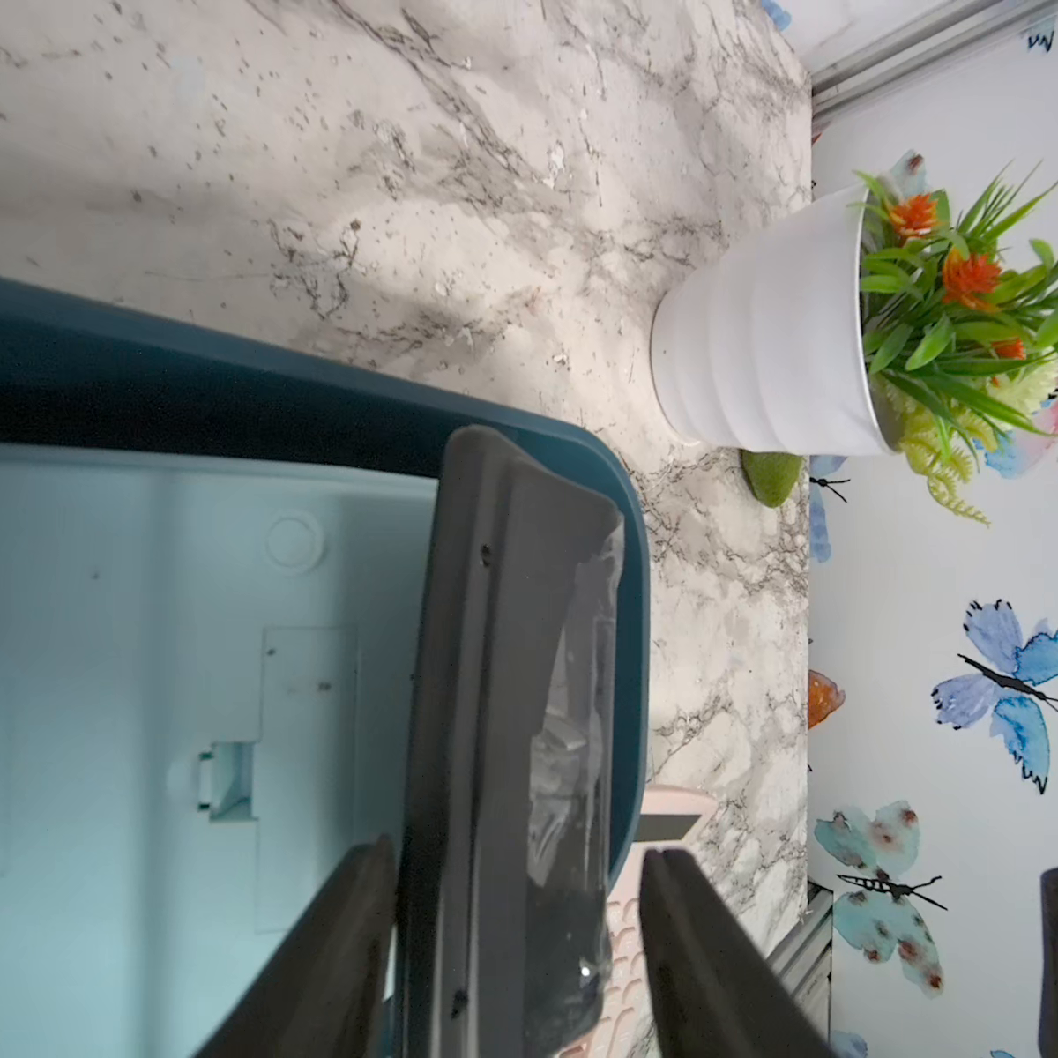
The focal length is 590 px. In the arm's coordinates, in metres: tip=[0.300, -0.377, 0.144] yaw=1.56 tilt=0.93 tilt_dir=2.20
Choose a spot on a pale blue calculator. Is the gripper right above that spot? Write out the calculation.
Pale blue calculator: at (26, 689)
Where the gripper would land: (379, 809)
Gap right in the image ≈ -0.051 m
Gap up in the image ≈ 0.025 m
Image right, in the arm's axes = (cos(yaw), sin(yaw)) = (cos(1.56), sin(1.56)) = (0.011, 1.000)
Image up, in the arm's axes = (-sin(yaw), cos(yaw)) = (-1.000, 0.011)
Move = gap right × image right + gap up × image up = -0.051 × (0.011, 1.000) + 0.025 × (-1.000, 0.011) = (-0.026, -0.051) m
New position = tip + move = (0.300, -0.377) + (-0.026, -0.051) = (0.274, -0.428) m
Length of the move = √((-0.026)² + (-0.051)²) = 0.057 m
Lined up (within 0.02 m)? 0.057 ≥ 0.02, so no
